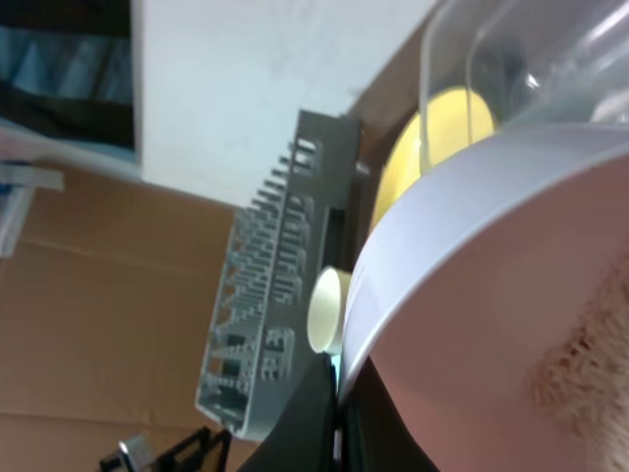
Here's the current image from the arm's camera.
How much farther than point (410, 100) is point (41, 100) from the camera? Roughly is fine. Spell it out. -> four hundred sixty-four millimetres
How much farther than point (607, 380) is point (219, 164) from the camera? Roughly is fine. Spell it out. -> eight hundred ninety-two millimetres
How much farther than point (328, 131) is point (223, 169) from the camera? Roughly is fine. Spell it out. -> three hundred ninety millimetres
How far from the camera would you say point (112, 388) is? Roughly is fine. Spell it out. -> one thousand thirty-six millimetres
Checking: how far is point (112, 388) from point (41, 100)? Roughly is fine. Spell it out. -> six hundred eighty-eight millimetres
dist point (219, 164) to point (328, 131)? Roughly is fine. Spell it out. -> four hundred forty-seven millimetres
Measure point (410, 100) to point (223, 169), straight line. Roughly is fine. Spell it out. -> six hundred twenty-seven millimetres
